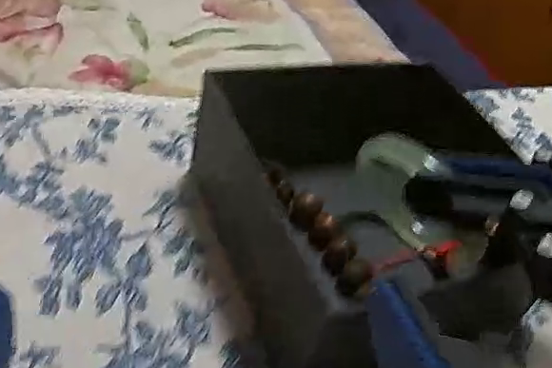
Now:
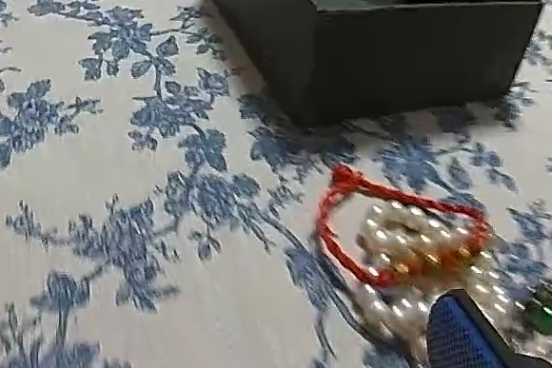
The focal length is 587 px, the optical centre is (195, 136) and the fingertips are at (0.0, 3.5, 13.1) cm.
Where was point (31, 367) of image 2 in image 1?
out of view
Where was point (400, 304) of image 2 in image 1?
out of view
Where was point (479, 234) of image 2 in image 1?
out of view
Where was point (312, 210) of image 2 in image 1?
out of view
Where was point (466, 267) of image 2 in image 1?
out of view
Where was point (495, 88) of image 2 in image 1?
[507, 316]
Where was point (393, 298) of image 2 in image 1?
out of view
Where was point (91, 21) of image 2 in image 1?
[50, 212]
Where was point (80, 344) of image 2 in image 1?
out of view
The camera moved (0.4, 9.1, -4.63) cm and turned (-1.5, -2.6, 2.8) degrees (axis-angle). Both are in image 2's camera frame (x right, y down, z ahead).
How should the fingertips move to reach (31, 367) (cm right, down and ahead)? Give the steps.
In image 1: out of view, so can't triangulate
Depth ≈ 15.6 cm
Right of the camera ≈ -4.7 cm
Down from the camera ≈ 6.7 cm
From the fingertips = (right, down, depth) - fingertips = (-4.7, 6.7, 15.6) - (0.0, 3.5, 13.1) = (-4.7, 3.2, 2.5) cm
Would the fingertips close on that exact spot? no
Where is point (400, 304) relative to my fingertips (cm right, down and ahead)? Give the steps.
In image 1: out of view, so can't triangulate
Depth ≈ 16.9 cm
Right of the camera ≈ 6.4 cm
Down from the camera ≈ 5.2 cm
From the fingertips = (right, down, depth) - fingertips = (6.4, 5.2, 16.9) - (0.0, 3.5, 13.1) = (6.4, 1.7, 3.8) cm
Would the fingertips close on that exact spot? no
